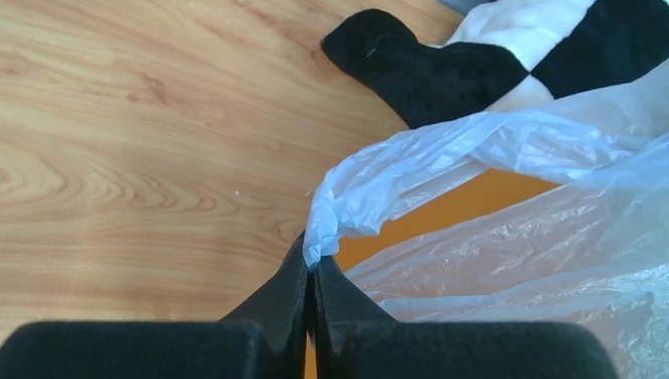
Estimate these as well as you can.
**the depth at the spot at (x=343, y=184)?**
155 mm from the camera.

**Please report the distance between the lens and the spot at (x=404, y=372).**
About 32 mm.

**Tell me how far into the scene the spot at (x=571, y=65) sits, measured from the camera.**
Maybe 377 mm.

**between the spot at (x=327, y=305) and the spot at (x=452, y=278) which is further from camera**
It's the spot at (x=452, y=278).

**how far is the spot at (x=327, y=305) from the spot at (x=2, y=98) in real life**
Best guess: 284 mm.

